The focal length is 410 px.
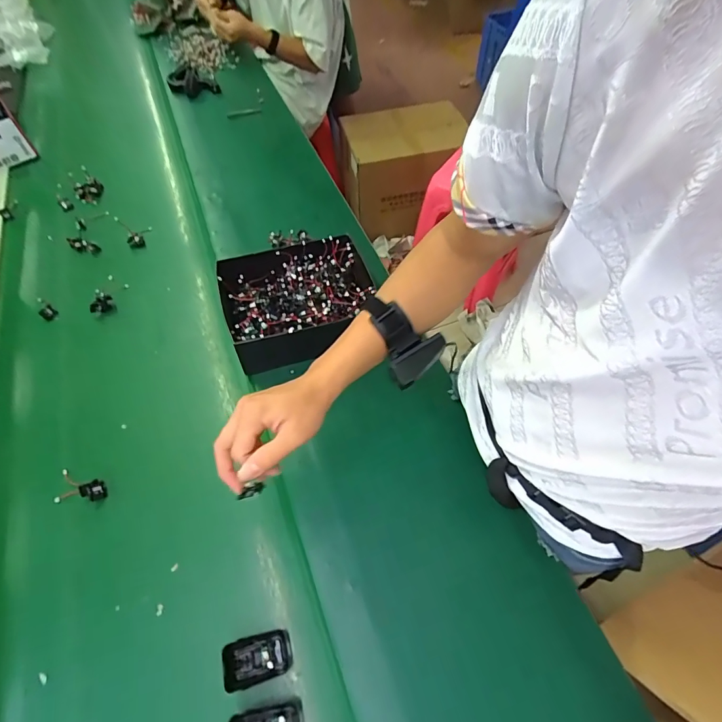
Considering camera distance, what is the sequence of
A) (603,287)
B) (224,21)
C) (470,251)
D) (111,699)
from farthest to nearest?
(224,21) > (111,699) > (470,251) > (603,287)

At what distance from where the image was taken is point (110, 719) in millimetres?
457

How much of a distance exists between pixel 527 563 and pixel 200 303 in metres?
0.67

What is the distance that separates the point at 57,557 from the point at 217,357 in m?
0.34

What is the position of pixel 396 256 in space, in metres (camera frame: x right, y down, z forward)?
(0.151, -0.449, 1.757)

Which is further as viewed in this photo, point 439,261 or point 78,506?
point 78,506

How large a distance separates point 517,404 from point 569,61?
0.27m

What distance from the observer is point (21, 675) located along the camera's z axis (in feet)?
1.51

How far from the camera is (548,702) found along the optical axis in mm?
447

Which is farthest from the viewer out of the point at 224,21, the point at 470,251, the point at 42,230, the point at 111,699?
the point at 224,21

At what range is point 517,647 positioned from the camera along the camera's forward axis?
0.48 meters

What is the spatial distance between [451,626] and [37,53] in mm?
2239

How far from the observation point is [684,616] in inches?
19.50

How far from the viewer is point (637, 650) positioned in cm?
48.8

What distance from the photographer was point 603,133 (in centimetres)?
20.0

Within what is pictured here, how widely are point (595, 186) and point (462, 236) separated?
197 mm

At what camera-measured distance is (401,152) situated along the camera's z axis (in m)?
1.65

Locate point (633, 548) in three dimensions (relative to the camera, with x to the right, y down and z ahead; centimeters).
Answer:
(27.1, 18.6, 40.7)

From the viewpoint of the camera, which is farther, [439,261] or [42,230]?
[42,230]

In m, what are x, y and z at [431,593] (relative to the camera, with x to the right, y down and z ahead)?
(0.092, 0.304, 0.535)

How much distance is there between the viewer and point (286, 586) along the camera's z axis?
0.50m

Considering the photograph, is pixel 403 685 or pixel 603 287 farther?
pixel 403 685

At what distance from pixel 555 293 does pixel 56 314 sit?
32.45 inches
